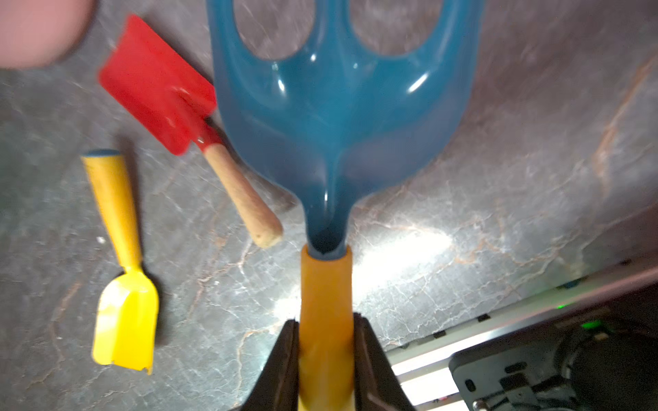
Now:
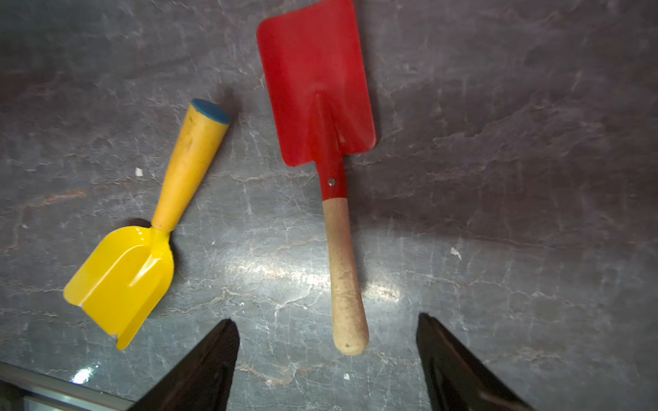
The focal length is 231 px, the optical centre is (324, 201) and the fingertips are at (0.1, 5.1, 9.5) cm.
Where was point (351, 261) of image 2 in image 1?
[239, 181]
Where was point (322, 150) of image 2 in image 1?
[187, 125]
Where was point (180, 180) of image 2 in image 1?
[113, 217]
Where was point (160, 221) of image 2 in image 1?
[124, 259]
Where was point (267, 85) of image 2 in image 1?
[127, 110]
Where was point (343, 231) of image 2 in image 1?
[224, 165]
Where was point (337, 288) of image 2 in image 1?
[237, 203]
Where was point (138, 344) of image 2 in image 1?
[172, 371]
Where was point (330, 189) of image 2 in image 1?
[204, 145]
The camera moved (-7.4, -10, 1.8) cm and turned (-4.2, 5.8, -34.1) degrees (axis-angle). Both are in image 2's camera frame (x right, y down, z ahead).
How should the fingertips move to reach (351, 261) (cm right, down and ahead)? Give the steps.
Same point in image 1: (239, 181)
Lens distortion: small
Corrected for the turn = (239, 181) rotated by (4.2, -5.8, 34.1) degrees = (244, 110)
Parallax in y = 110 - 261 = -151 px
Pixels from centre = 110 - 201 = -91 px
Depth = (focal length × move down - pixels from centre × move ahead) / parallax = (231 × (-10) - (-91) × 1.8) / (-151) = (-2310 - (-163.8)) / (-151) = -2146.2 / (-151) = 14.2 cm
Right of the camera ≈ 1.6 cm
Down from the camera ≈ 3.4 cm
From the fingertips = (right, down, depth) - fingertips = (1.6, 3.4, 14.2) - (0.1, 5.1, 9.5) = (1.5, -1.7, 4.7) cm
Would the fingertips close on that exact spot? no
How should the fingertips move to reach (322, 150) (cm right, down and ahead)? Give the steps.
Same point in image 1: (187, 125)
Lens distortion: small
Corrected for the turn = (187, 125) rotated by (4.2, -5.8, 34.1) degrees = (228, 24)
Parallax in y = 24 - 150 = -126 px
Pixels from centre = 24 - 201 = -177 px
Depth = (focal length × move down - pixels from centre × move ahead) / parallax = (231 × (-10) - (-177) × 1.8) / (-126) = (-2310 - (-318.6)) / (-126) = -1991.4 / (-126) = 15.8 cm
Right of the camera ≈ -0.2 cm
Down from the camera ≈ -3.2 cm
From the fingertips = (right, down, depth) - fingertips = (-0.2, -3.2, 15.8) - (0.1, 5.1, 9.5) = (-0.3, -8.3, 6.3) cm
Would the fingertips close on that exact spot? no
